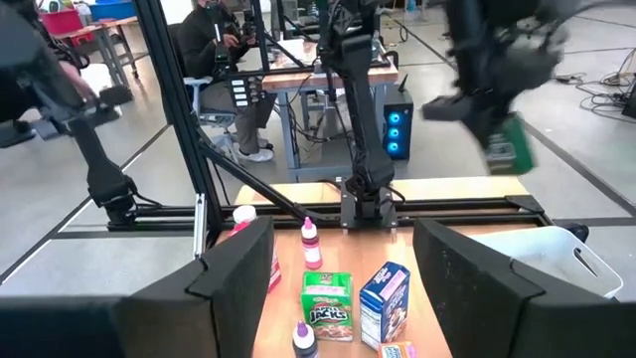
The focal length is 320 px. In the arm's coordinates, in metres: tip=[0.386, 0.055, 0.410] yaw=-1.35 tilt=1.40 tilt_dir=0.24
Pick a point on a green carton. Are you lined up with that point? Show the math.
Green carton: at (509, 148)
Going straight down, the gripper lands: below the picture
Error right in the picture ≈ 0.227 m
Error up in the picture ≈ 0.295 m
Picture right, in the arm's axes = (cos(yaw), sin(yaw)) = (cos(-1.35), sin(-1.35)) = (0.219, -0.976)
Picture up, in the arm's axes = (-sin(yaw), cos(yaw)) = (0.976, 0.219)
Move = error right × picture right + error up × picture up = 0.227 × (0.219, -0.976) + 0.295 × (0.976, 0.219) = (0.338, -0.157) m
Goal = tip + move = (0.386, 0.055) + (0.338, -0.157) = (0.724, -0.102) m
Length of the move = √(0.338² + (-0.157)²) = 0.373 m
Lined up (within 0.02 m)? 0.373 ≥ 0.02, so no
